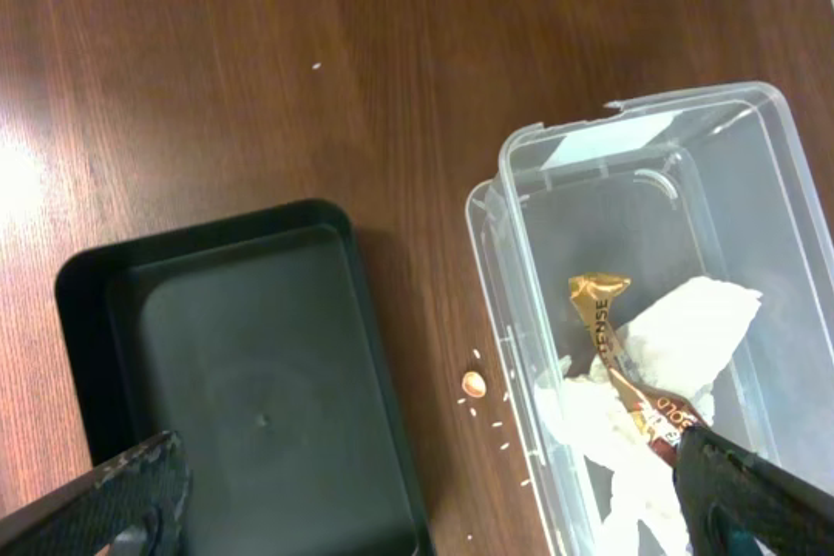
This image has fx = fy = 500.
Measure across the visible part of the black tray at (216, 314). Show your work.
Real size ≈ 19.1 cm
Opposite edges: (88, 441), (387, 372)
Apparent size = sqrt((387 - 88)^2 + (441 - 372)^2) = 307 px
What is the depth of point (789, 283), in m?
0.335
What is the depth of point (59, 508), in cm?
6.5
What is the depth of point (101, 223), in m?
0.351
